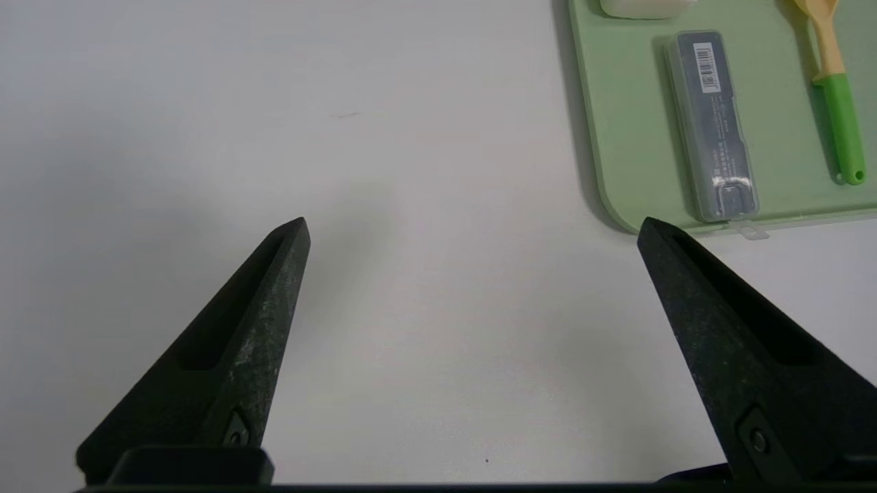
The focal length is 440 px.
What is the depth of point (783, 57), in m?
0.311
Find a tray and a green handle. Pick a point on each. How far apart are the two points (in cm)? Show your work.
Tray: at (640, 165), depth ≈ 28.7 cm
Green handle: at (836, 83), depth ≈ 29.9 cm
Offset across the image ≈ 15.2 cm
Depth offset = 29.9 - 28.7 = 1.2 cm
Distance = √(offset across the image² + depth offset²) = √(15.2² + 1.2²) = 15.2 cm
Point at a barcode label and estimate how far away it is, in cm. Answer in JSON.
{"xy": [708, 69], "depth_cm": 28.6}
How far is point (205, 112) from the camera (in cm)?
25.8
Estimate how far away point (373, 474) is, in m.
0.244
